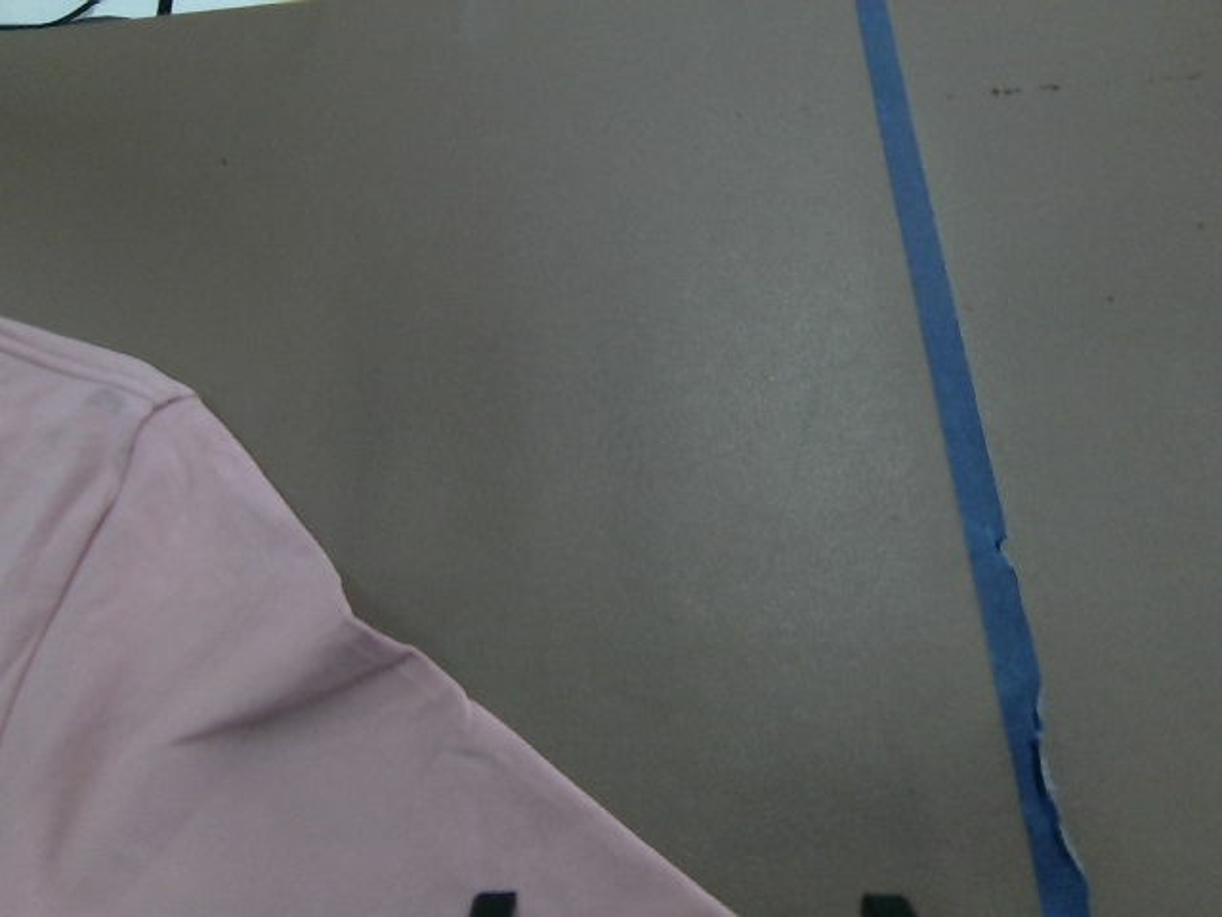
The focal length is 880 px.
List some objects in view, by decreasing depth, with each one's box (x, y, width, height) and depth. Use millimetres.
pink cloth: [0, 319, 729, 598], 206 mm
blue tape strip: [857, 0, 233, 917], 177 mm

